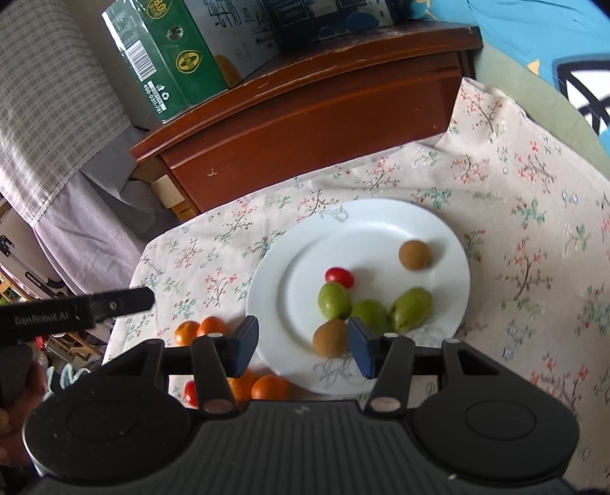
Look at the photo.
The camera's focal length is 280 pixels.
> What distance is the point at (188, 85) from the camera at? Tell me briefly.
0.28 meters, roughly.
> What distance is the white plate at (450, 244) from the camera at? Tell me briefly.
0.23 meters, roughly.
> What distance is the point at (238, 147) from the camera at? Tell me briefly.
0.35 meters, roughly.
> What distance is the brown fruit at (330, 337) from the camera at? Tell me briefly.
0.20 meters, roughly.
> What distance is the red cherry tomato at (339, 276) from the camera at? Tell me briefly.
0.24 meters, roughly.
